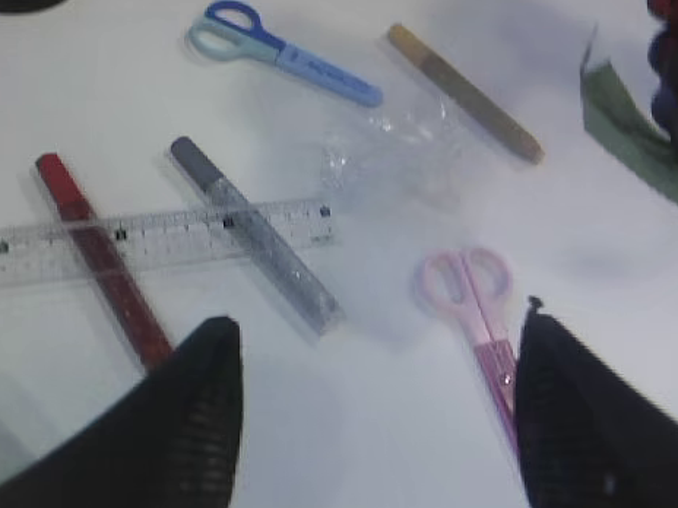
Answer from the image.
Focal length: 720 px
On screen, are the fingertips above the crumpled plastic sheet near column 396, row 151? No.
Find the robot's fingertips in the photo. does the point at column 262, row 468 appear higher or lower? The point at column 262, row 468 is lower in the photo.
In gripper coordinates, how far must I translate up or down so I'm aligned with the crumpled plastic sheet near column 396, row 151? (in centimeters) You'd move 6.4 centimeters down.
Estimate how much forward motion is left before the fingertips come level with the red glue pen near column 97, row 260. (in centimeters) 19.4 centimeters or so.
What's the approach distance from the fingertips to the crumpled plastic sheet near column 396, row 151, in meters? 0.298 meters more.
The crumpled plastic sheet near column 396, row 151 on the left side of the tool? no
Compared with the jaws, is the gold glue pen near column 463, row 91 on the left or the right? Looks like right.
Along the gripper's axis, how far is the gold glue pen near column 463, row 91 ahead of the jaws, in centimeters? Roughly 34.4 centimeters ahead of the tips.
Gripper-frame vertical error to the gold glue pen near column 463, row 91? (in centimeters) The gripper should go 4.0 centimeters down.
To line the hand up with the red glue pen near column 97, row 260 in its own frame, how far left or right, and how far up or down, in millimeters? Move the gripper 128 millimeters to the left and 82 millimeters down.
